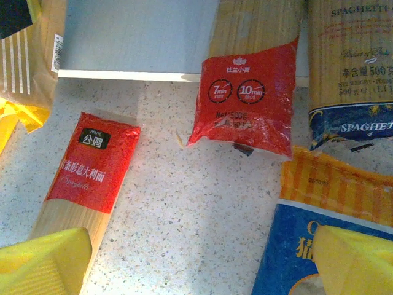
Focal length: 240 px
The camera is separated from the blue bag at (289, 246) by 20.3 cm.
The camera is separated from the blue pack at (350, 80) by 17.7 cm.
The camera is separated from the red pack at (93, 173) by 26.6 cm.
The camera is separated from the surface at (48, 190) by 30.2 cm.
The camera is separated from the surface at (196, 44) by 24.4 cm.
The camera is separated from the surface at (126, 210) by 27.6 cm.
